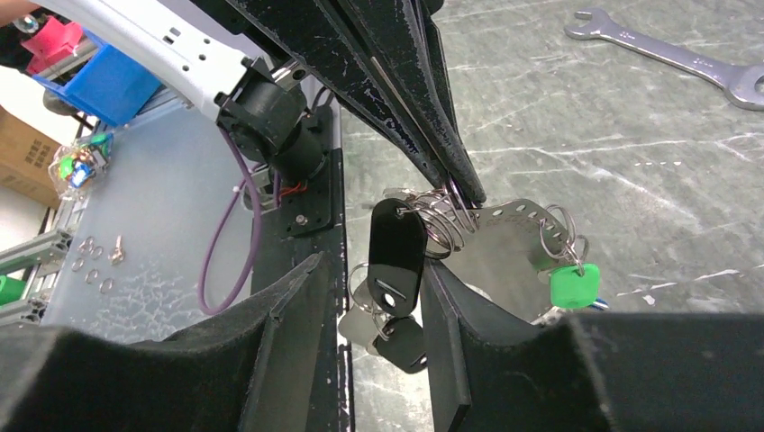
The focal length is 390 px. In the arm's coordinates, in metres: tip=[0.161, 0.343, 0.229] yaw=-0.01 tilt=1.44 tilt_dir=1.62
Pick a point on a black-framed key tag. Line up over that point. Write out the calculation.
Black-framed key tag: at (399, 234)
Going straight down, the gripper lands at: (373, 263)
Error right in the picture ~ 0.016 m
Error up in the picture ~ 0.000 m
Picture right, in the arm's axes = (cos(yaw), sin(yaw)) = (cos(-0.01), sin(-0.01)) = (1.000, -0.010)
Picture up, in the arm's axes = (-sin(yaw), cos(yaw)) = (0.010, 1.000)
Move = error right * picture right + error up * picture up = 0.016 * (1.000, -0.010) + 0.000 * (0.010, 1.000) = (0.016, 0.000) m
New position = tip + move = (0.161, 0.343) + (0.016, 0.000) = (0.177, 0.343) m
Distance to move = sqrt(0.016**2 + 0.000**2) = 0.016 m
Lined up to begin with (within 0.02 m)? 0.016 < 0.02, so yes
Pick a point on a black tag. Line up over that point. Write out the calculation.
Black tag: at (402, 348)
Going straight down, the gripper lands at: (373, 263)
Error right in the picture ~ -0.002 m
Error up in the picture ~ -0.025 m
Picture right, in the arm's axes = (cos(yaw), sin(yaw)) = (cos(-0.01), sin(-0.01)) = (1.000, -0.010)
Picture up, in the arm's axes = (-sin(yaw), cos(yaw)) = (0.010, 1.000)
Move = error right * picture right + error up * picture up = -0.002 * (1.000, -0.010) + (-0.025) * (0.010, 1.000) = (-0.002, -0.025) m
New position = tip + move = (0.161, 0.343) + (-0.002, -0.025) = (0.159, 0.318) m
Distance to move = sqrt((-0.002)**2 + (-0.025)**2) = 0.025 m
Lined up to begin with (within 0.02 m)? 0.025 >= 0.02, so no
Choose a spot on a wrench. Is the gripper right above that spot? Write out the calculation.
Wrench: at (736, 78)
Going straight down, the gripper lands at: (373, 263)
Error right in the picture ~ 0.259 m
Error up in the picture ~ 0.227 m
Picture right, in the arm's axes = (cos(yaw), sin(yaw)) = (cos(-0.01), sin(-0.01)) = (1.000, -0.010)
Picture up, in the arm's axes = (-sin(yaw), cos(yaw)) = (0.010, 1.000)
Move = error right * picture right + error up * picture up = 0.259 * (1.000, -0.010) + 0.227 * (0.010, 1.000) = (0.261, 0.224) m
New position = tip + move = (0.161, 0.343) + (0.261, 0.224) = (0.422, 0.567) m
Distance to move = sqrt(0.261**2 + 0.224**2) = 0.344 m
Lined up (within 0.02 m)? 0.344 >= 0.02, so no
